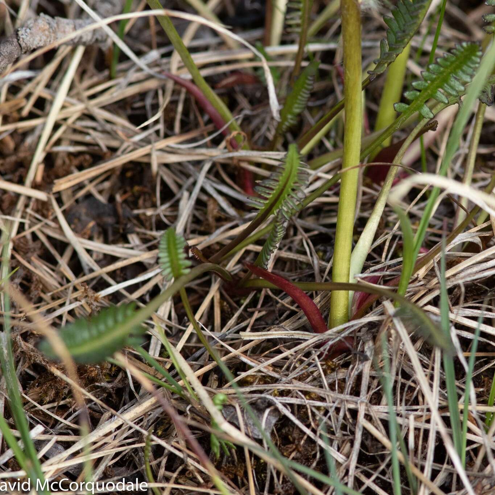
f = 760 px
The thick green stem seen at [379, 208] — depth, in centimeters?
Approximately 19.2 cm.
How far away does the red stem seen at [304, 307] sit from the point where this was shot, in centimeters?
Approximately 18.7 cm.
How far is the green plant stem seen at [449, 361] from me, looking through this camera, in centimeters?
Approximately 15.9 cm.
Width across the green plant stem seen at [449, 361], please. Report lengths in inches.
Approximately 0.1 in.
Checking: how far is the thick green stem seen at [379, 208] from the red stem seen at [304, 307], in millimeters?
Approximately 32 mm.
